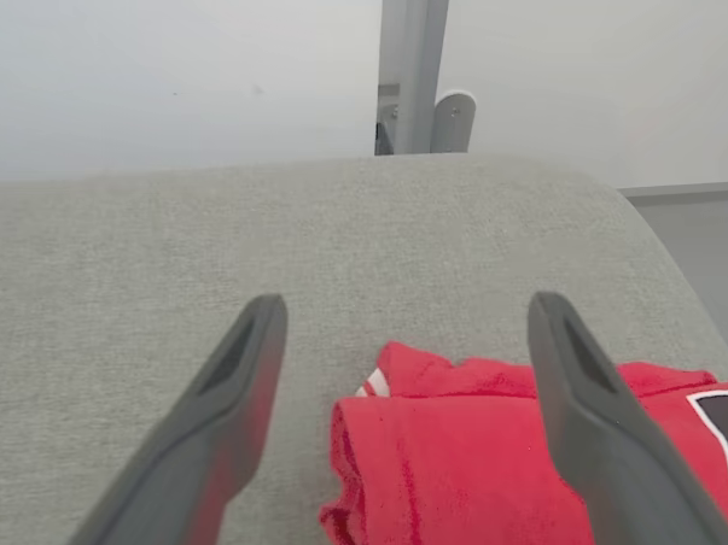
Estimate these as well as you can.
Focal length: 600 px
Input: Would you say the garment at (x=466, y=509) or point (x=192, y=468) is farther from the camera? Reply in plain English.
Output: Probably the garment at (x=466, y=509).
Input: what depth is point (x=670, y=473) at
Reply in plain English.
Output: 2.7 inches.
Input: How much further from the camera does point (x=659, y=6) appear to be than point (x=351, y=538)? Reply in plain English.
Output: Depth difference is 14.1 inches.
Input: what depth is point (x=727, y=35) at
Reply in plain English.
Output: Maybe 24.4 inches.
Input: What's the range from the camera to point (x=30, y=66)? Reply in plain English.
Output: 17.5 inches.
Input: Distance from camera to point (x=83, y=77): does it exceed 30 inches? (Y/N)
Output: N.
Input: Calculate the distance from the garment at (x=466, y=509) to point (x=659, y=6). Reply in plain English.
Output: 22.8 inches
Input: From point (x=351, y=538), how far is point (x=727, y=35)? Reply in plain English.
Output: Approximately 26.7 inches.
